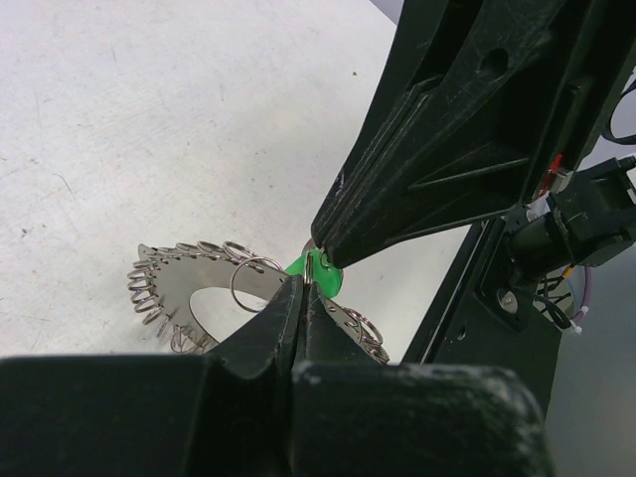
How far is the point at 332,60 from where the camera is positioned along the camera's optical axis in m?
0.499

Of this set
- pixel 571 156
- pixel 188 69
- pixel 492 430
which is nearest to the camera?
pixel 492 430

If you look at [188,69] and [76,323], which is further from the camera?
[188,69]

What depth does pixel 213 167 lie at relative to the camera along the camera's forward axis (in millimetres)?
345

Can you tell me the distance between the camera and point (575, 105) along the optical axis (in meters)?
0.123

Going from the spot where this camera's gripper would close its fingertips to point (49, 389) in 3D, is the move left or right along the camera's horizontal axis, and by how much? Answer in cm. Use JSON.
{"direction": "left", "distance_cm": 1.7}

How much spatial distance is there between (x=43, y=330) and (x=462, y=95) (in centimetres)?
26.1

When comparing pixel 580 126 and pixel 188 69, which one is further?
pixel 188 69

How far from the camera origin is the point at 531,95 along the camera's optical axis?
0.400 feet

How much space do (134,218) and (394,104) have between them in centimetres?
23.0

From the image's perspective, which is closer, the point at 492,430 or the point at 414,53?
the point at 492,430

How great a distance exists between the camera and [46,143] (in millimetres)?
288

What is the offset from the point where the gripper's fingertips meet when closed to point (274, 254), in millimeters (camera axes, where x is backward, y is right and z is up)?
(-183, -30, 7)

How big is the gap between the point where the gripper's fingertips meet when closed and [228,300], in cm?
16.1

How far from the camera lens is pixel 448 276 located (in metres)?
0.420

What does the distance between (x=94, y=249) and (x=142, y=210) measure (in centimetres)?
4.6

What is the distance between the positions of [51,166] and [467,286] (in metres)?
0.398

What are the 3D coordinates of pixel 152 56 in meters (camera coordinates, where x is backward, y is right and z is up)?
(-0.372, -0.157, 0.179)

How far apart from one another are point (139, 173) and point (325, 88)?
253mm

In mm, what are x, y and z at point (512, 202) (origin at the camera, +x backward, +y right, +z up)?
(-149, 75, 16)

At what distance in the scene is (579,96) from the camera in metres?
0.122

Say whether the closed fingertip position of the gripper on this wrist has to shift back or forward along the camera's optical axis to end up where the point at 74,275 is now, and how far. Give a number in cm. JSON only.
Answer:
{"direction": "forward", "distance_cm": 10.7}

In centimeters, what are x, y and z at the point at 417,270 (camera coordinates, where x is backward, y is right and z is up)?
(-40.2, 10.5, -2.9)

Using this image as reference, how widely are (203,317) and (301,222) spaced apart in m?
0.127

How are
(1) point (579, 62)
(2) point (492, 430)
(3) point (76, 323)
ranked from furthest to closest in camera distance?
(3) point (76, 323) → (1) point (579, 62) → (2) point (492, 430)

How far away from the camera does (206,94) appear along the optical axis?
0.379 m

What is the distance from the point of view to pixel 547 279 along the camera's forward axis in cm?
48.3
